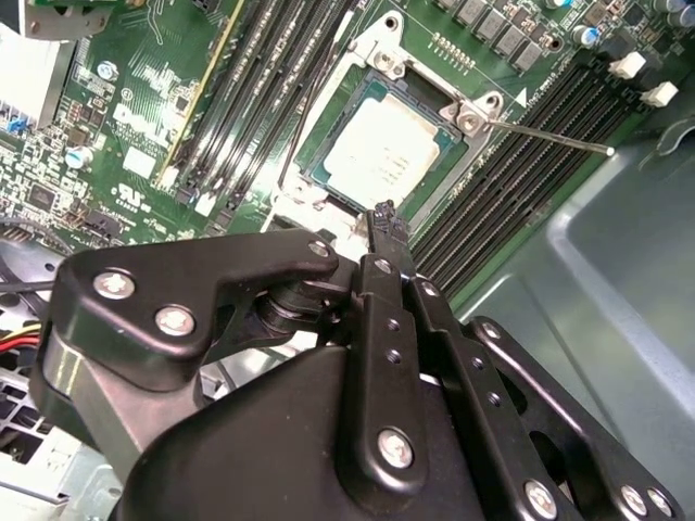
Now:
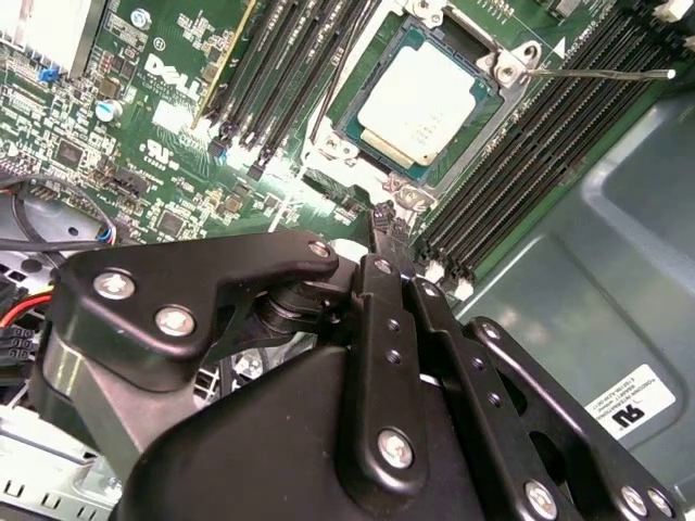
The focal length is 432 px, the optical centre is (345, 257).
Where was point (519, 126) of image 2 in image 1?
[484, 171]
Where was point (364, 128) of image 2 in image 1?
[330, 175]
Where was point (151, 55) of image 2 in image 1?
[119, 105]
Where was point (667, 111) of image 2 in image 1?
[628, 157]
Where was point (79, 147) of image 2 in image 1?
[51, 190]
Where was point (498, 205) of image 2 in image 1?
[466, 246]
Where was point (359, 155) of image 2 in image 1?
[327, 199]
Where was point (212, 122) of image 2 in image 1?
[180, 169]
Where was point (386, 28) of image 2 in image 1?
[349, 79]
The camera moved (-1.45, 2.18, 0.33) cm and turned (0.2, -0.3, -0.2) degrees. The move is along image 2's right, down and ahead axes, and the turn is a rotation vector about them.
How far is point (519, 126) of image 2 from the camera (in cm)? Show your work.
Same point in image 1: (484, 171)
Lens distortion: small
Corrected for the turn = (484, 171) rotated by (-0.2, 0.3, 0.2) degrees = (487, 173)
Parallax in y = 173 - 126 = 47 px
Pixels from centre = 173 - 257 = -84 px
Depth = (focal length * move down - pixels from centre * move ahead) / parallax = (432 * 2.18 - (-84) * 0.33) / 47 = (941.76 - (-27.72)) / 47 = 969.48 / 47 = 20.6 cm
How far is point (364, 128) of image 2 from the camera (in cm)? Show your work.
Same point in image 1: (330, 175)
Lens distortion: small
Corrected for the turn = (330, 175) rotated by (-0.2, 0.3, 0.2) degrees = (333, 177)
Parallax in y = 177 - 128 = 49 px
Pixels from centre = 177 - 257 = -80 px
Depth = (focal length * move down - pixels from centre * move ahead) / parallax = (432 * 2.18 - (-80) * 0.33) / 49 = (941.76 - (-26.4)) / 49 = 968.16 / 49 = 19.8 cm
